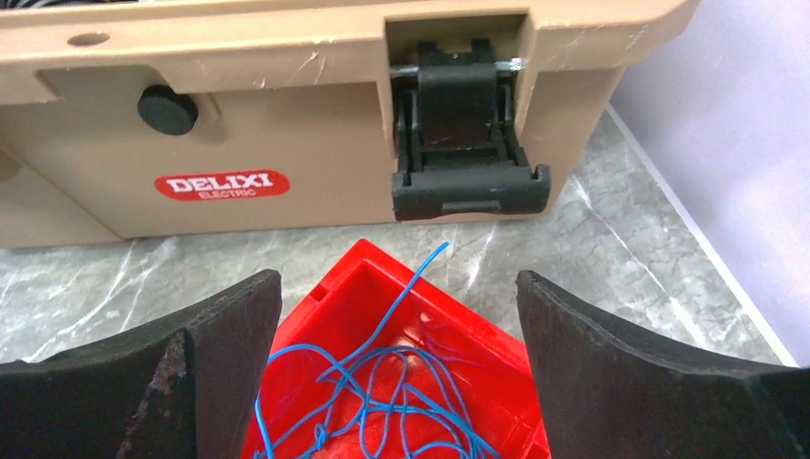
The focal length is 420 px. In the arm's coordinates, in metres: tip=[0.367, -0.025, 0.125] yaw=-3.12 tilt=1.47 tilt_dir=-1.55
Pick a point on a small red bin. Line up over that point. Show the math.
Small red bin: pixel (382, 383)
Where the gripper would land: (414, 368)
Error right in the picture ≈ -0.018 m
Error up in the picture ≈ -0.009 m
Picture right, in the arm's axes = (cos(yaw), sin(yaw)) = (cos(-3.12), sin(-3.12)) = (-1.000, -0.022)
Picture up, in the arm's axes = (-sin(yaw), cos(yaw)) = (0.022, -1.000)
Move = error right × picture right + error up × picture up = -0.018 × (-1.000, -0.022) + (-0.009) × (0.022, -1.000) = (0.018, 0.009) m
New position = tip + move = (0.367, -0.025) + (0.018, 0.009) = (0.385, -0.016) m
Length of the move = √(0.018² + 0.009²) = 0.02012 m
Already lined up (within 0.02 m)? 0.02012 ≥ 0.02, so no
